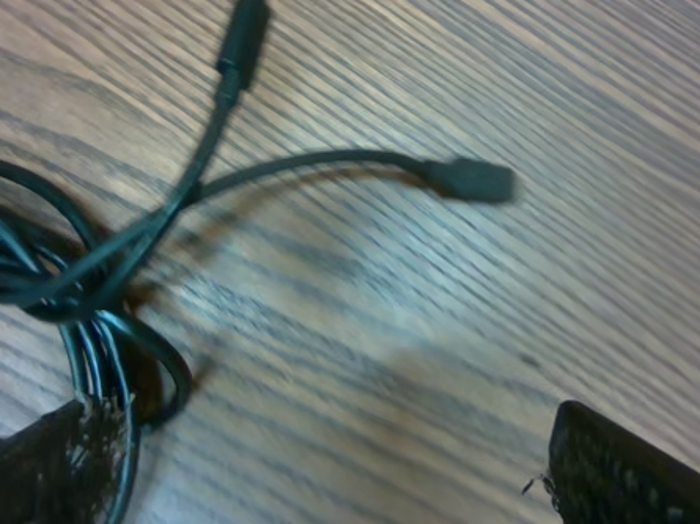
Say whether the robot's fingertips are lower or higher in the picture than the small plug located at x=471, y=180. lower
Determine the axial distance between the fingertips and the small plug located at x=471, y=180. about 9.1 cm
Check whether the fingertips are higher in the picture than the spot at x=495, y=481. yes
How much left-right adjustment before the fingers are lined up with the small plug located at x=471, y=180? 4.4 cm right
